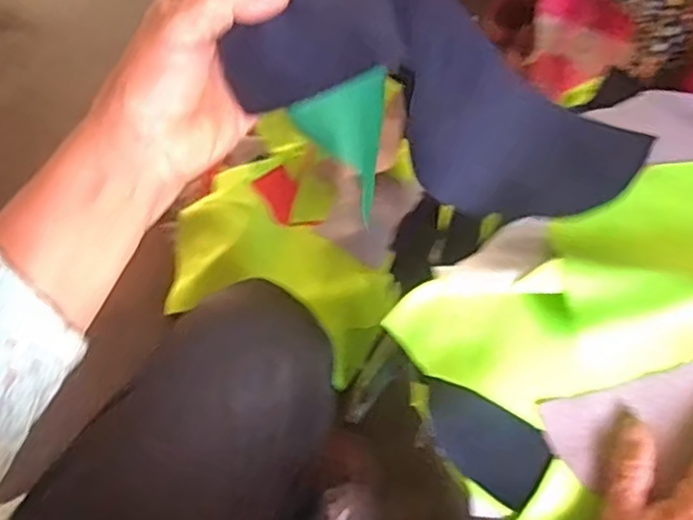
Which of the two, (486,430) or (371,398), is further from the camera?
(371,398)

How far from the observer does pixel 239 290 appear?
48.3cm

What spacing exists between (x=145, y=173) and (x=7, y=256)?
2.88 inches

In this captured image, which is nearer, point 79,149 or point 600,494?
point 79,149

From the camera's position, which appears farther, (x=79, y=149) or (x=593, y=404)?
(x=593, y=404)

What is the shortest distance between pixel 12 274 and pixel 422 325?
260 mm

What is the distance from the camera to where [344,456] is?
0.815 metres

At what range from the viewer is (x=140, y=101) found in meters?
0.302

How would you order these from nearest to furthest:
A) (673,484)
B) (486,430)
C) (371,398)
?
(673,484) < (486,430) < (371,398)

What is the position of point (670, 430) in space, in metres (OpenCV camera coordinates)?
(0.192, 0.101, 0.403)

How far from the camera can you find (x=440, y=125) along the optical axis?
44.6 cm

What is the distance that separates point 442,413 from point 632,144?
23.3cm

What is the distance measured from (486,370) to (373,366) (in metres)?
0.415

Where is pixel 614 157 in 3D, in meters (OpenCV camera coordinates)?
(0.188, -0.072, 0.477)

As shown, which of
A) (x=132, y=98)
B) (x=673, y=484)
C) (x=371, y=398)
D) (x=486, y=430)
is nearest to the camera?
(x=132, y=98)

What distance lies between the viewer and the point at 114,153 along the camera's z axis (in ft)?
1.015

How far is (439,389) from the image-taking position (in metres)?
0.454

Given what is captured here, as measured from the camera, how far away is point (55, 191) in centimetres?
30.9

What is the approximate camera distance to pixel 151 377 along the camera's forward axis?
0.444 m

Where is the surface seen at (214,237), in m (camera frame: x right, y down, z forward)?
(-0.169, -0.028, 0.858)

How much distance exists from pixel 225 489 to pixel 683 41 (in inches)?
25.00

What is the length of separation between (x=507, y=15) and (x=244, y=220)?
68.5 cm

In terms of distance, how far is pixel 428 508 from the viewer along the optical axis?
83.0 centimetres
